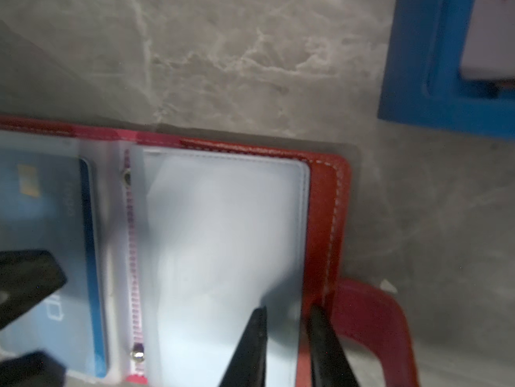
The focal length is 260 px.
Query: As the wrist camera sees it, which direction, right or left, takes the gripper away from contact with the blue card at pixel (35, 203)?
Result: right
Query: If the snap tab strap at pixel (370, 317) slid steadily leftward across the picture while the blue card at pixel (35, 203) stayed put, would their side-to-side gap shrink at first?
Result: yes
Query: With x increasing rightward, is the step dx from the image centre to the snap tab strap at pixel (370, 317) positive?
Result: yes
